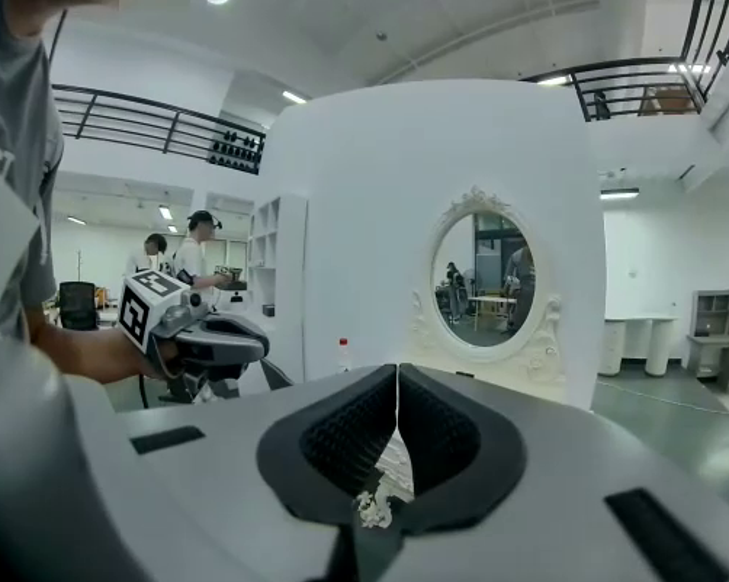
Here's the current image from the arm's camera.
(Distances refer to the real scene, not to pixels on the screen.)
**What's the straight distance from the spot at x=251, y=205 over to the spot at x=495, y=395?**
about 167.3 in

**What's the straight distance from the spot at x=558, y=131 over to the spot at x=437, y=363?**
about 43.0 in

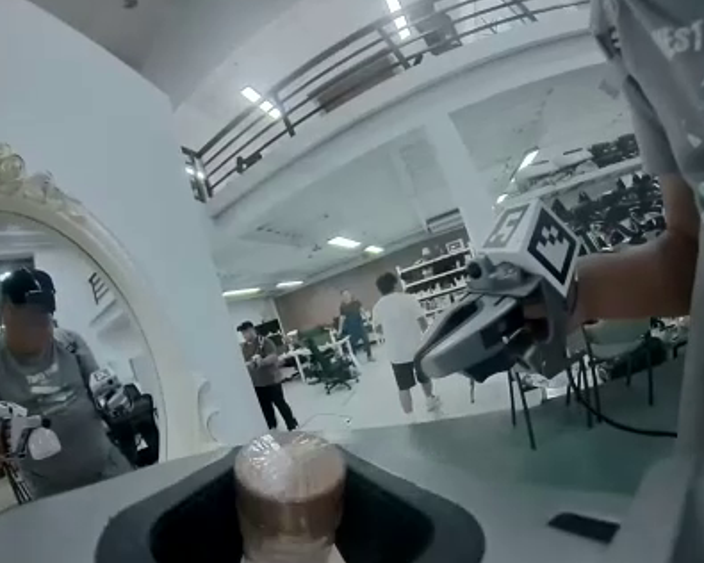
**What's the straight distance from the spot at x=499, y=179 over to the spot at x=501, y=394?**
about 112.3 in

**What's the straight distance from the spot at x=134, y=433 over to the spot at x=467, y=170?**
about 91.9 in

